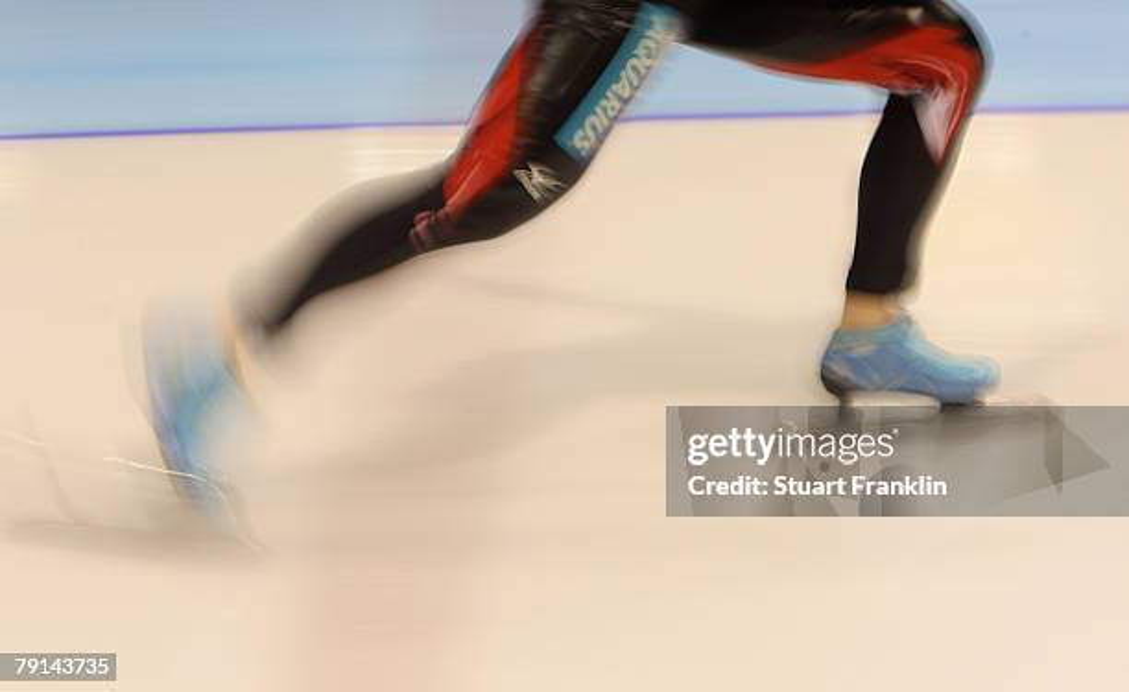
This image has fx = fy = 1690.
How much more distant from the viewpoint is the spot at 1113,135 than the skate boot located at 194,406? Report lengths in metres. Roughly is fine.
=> 0.3
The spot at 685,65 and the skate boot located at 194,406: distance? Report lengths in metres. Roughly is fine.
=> 1.0
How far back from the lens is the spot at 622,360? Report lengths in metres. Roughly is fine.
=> 2.4
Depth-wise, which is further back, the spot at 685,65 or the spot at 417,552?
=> spot at 685,65
